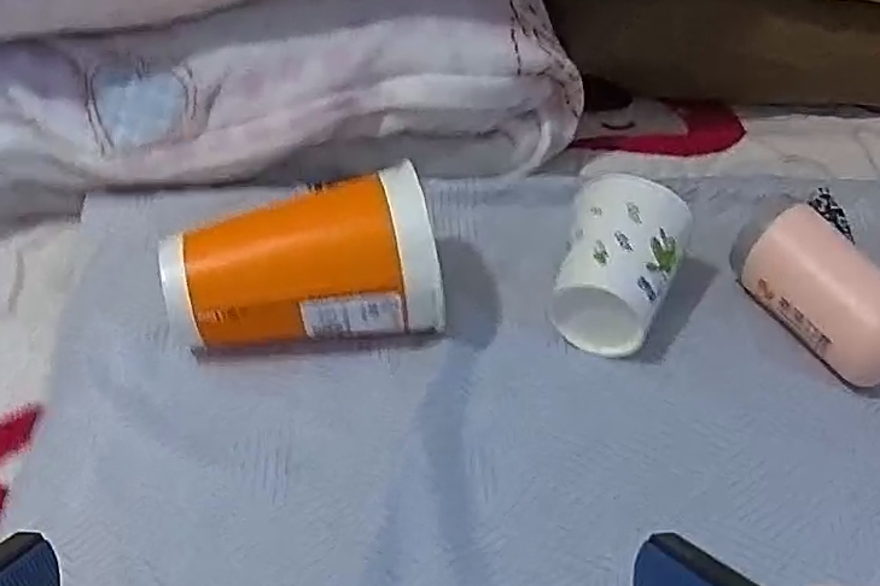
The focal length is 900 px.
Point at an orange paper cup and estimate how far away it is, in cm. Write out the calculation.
Location: (342, 259)
Endpoints: (166, 301), (435, 243)
Apparent size = sqrt((435 - 166)^2 + (301 - 243)^2) = 275 px
Real size ≈ 13.6 cm
Distance from the camera = focal length * real size / apparent size = 900 * 13.6 / 275 = 44.5 cm
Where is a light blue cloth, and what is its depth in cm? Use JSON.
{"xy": [336, 564], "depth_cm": 38.7}
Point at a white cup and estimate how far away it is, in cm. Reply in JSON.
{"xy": [630, 227], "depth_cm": 45.5}
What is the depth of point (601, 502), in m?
0.409
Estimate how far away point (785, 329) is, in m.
0.481
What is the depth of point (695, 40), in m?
0.619
